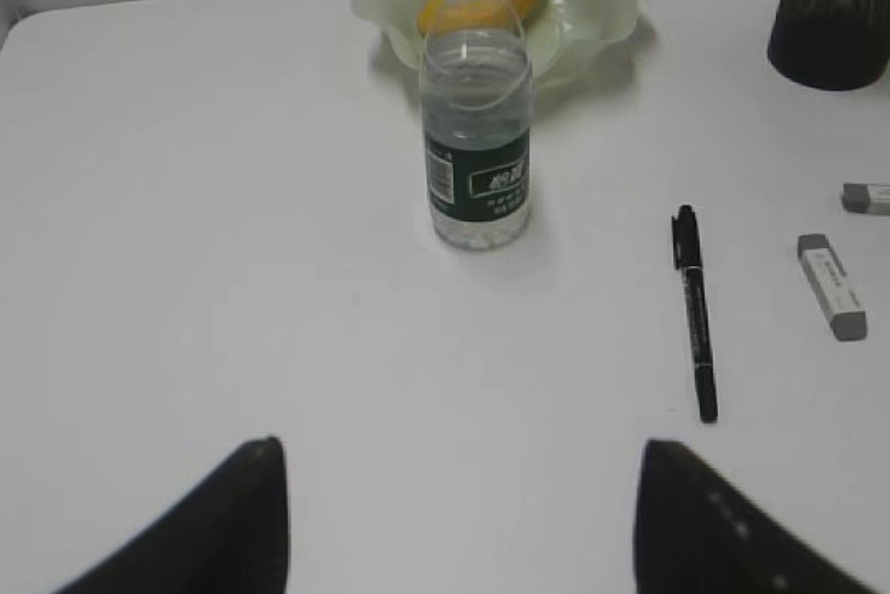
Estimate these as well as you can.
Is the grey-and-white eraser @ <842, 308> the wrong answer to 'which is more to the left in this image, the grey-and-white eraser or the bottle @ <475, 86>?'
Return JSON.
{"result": "yes"}

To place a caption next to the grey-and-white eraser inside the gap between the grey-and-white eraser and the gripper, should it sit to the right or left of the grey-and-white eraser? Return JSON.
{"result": "left"}

